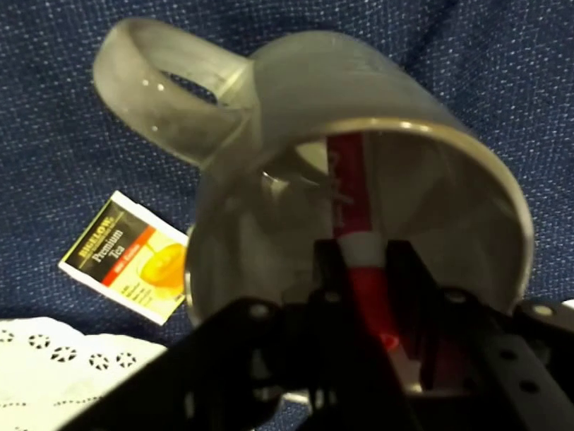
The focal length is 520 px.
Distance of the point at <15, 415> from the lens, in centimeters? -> Approximately 31.1 cm.
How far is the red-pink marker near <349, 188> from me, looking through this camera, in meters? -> Approximately 0.171 m.
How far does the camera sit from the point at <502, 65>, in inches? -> Approximately 9.0 in.
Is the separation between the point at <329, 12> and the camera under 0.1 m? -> No.
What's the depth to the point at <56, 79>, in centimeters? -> Approximately 21.2 cm.
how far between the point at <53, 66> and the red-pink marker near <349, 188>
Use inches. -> Approximately 5.3 in.
